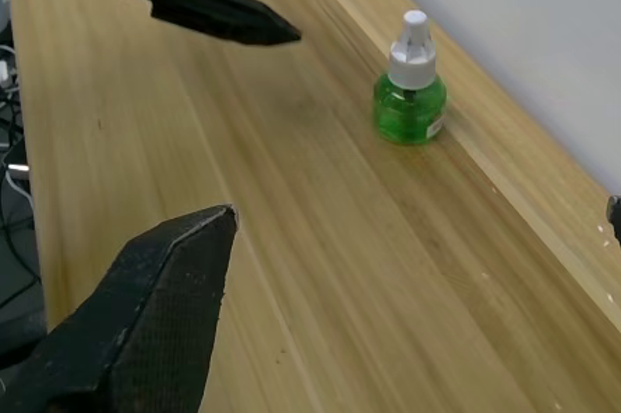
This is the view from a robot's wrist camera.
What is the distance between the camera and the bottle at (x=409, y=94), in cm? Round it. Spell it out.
Thirty-four centimetres.
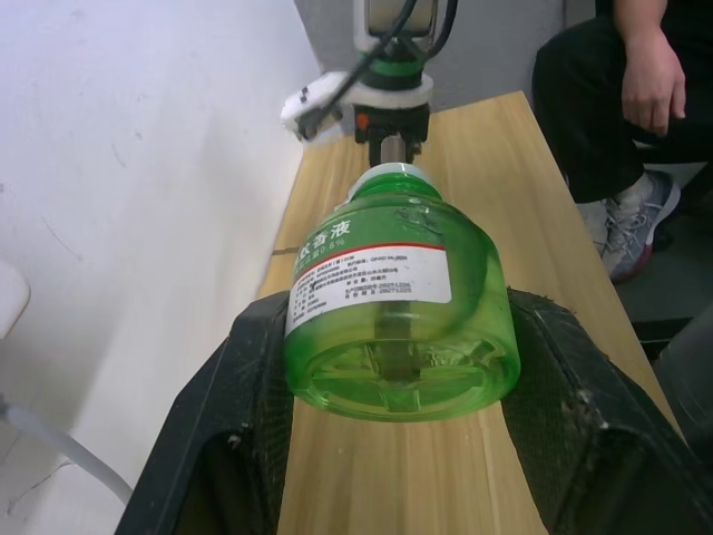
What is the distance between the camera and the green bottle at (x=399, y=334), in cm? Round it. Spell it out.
Seven centimetres.
